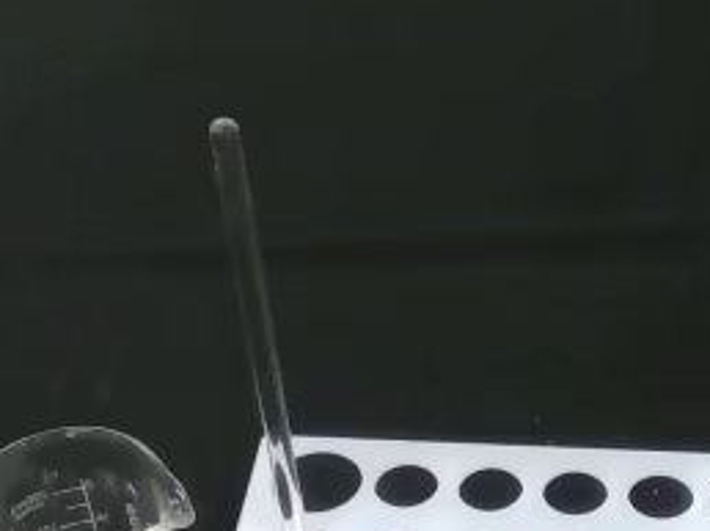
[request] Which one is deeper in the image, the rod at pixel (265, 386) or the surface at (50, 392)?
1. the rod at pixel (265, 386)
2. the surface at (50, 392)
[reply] 2
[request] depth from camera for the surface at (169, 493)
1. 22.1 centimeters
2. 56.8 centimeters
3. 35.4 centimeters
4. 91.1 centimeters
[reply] 2
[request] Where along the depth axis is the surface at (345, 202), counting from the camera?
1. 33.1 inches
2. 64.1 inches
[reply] 1
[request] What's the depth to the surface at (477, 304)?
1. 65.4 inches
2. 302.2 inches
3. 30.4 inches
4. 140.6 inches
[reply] 3
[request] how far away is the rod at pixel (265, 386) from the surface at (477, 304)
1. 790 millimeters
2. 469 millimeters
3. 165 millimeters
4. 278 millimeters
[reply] 4
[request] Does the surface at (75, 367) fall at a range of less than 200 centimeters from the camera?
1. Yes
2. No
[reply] 1
